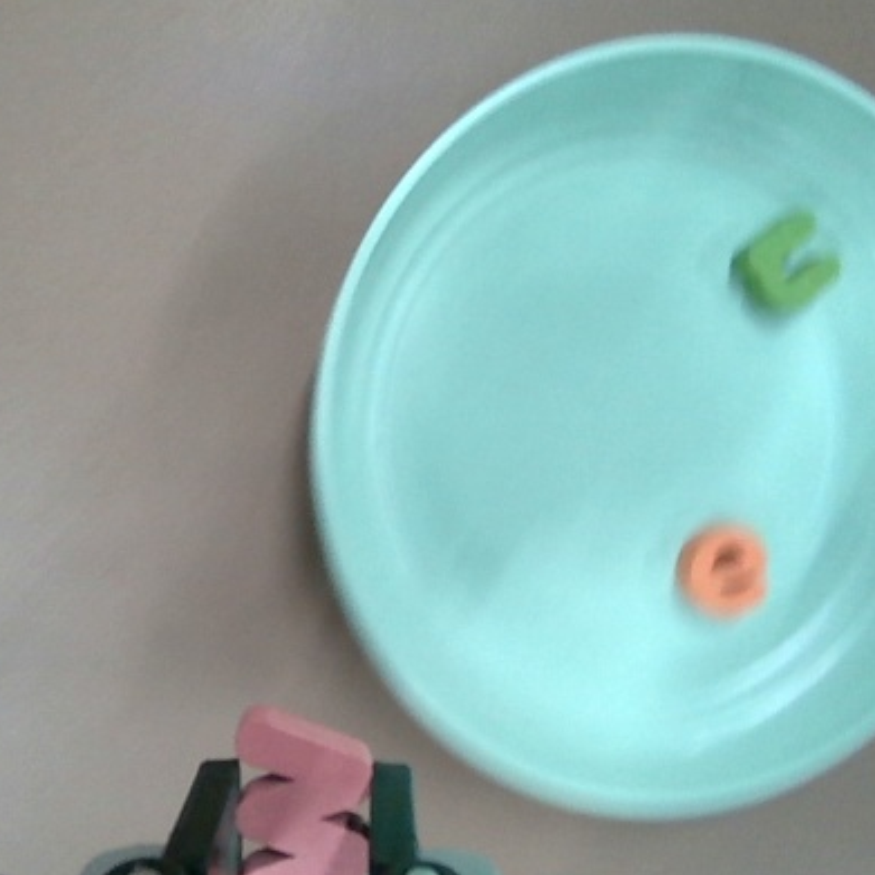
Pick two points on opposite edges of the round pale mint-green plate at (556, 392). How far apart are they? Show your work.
Physical size ≈ 20.2 cm
Edges: (666, 36), (666, 815)
Size in pixels = 815 - 36 = 779 px
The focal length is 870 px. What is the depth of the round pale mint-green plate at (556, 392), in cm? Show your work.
Distance from the camera = focal length * physical size / size in pixels = 870 * 20.2 / 779 = 22.6 cm
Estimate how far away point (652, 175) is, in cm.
23.5
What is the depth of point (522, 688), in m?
0.238
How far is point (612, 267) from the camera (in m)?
0.238
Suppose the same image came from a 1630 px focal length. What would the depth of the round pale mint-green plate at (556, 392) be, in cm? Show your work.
Distance from the camera = focal length * physical size / size in pixels = 1630 * 20.2 / 779 = 42.3 cm
